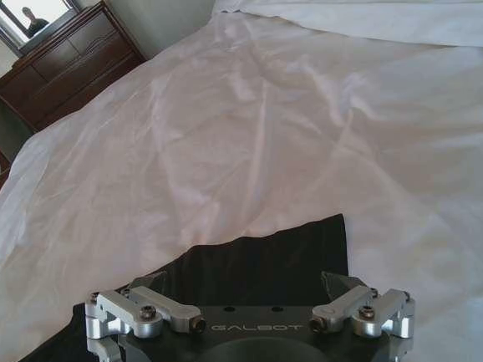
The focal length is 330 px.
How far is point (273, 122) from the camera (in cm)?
53.0
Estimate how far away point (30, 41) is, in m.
2.766
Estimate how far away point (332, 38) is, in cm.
63.3
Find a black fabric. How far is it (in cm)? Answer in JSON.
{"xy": [275, 269], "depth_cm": 32.0}
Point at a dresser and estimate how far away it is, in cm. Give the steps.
Location: (91, 52)
Opposite edges: (12, 110), (123, 28)
Size in the image = √((123 - 12)² + (110 - 28)²) = 138 px
Actual size ≈ 111.3 cm
Distance from the camera = focal length · actual size / size in the image = 330 · 111.3 / 138 = 266.2 cm
